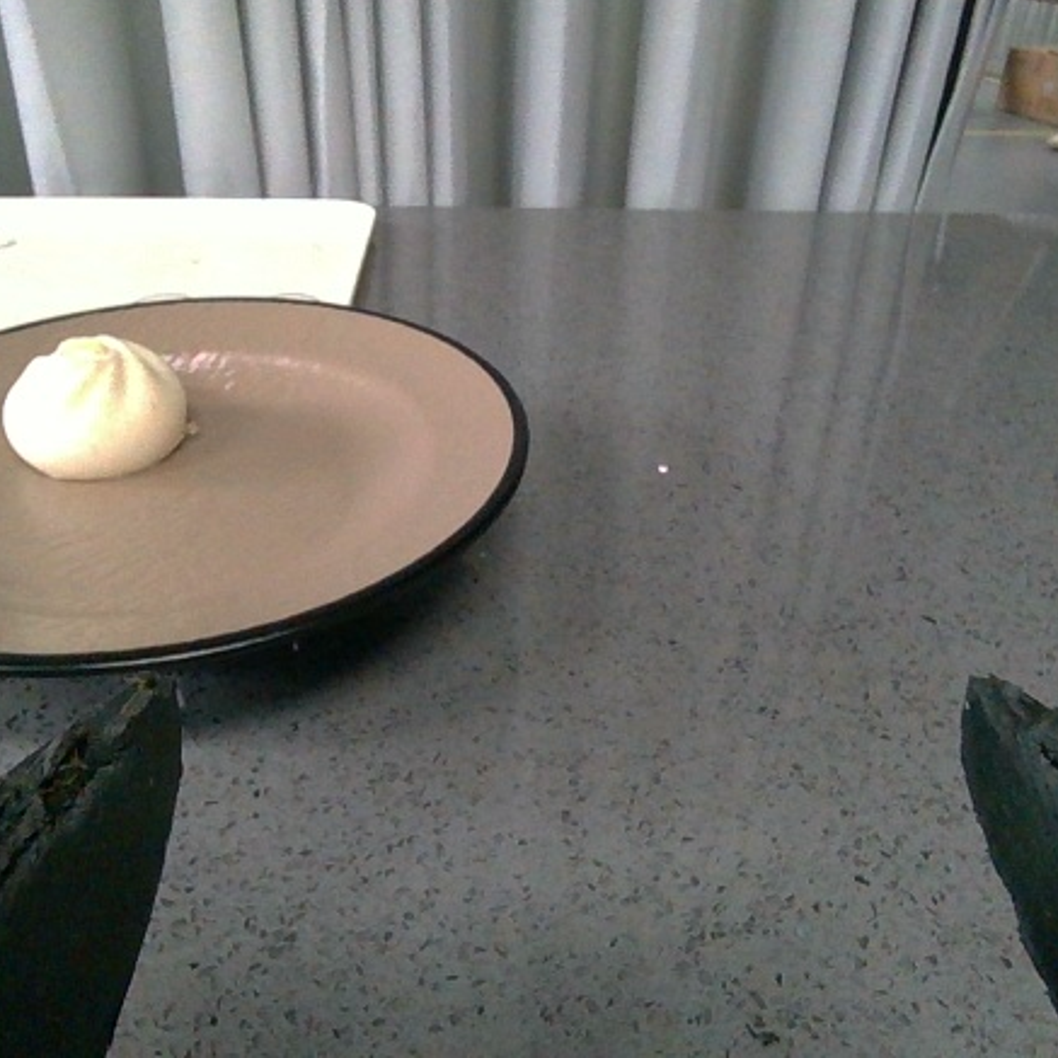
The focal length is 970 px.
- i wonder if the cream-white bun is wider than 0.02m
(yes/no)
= yes
